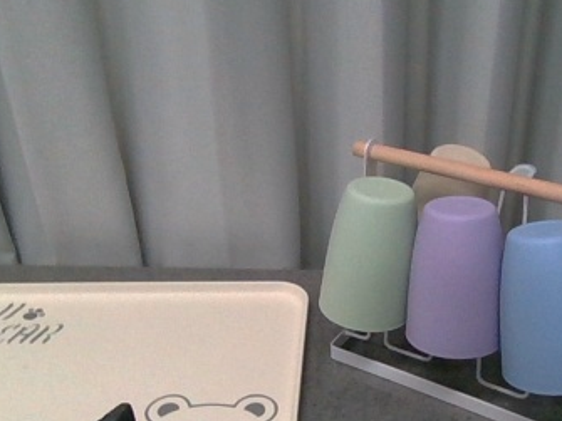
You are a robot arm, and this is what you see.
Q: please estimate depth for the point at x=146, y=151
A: It's about 70.2 cm away.
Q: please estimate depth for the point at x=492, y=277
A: It's about 45.6 cm away.
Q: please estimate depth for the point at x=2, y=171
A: It's about 74.1 cm away.
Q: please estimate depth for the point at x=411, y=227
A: It's about 49.5 cm away.
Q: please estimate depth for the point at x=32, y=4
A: It's about 62.8 cm away.
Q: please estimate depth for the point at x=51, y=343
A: It's about 63.0 cm away.
